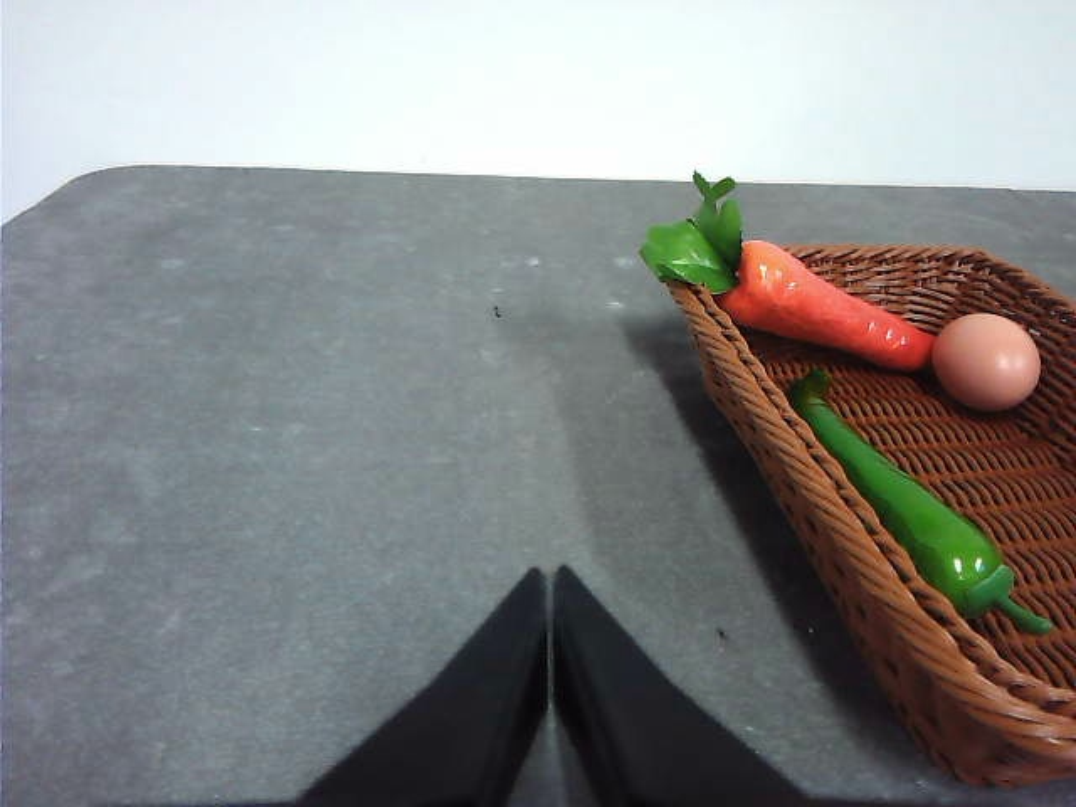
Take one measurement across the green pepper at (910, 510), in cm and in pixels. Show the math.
Actual span ≈ 13.6 cm
Edges: (791, 389), (1029, 631)
Apparent span = √((1029 − 791)² + (631 − 389)²) = 339 px
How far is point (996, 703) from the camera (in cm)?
16.9
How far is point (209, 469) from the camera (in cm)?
32.6
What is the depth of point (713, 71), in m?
0.673
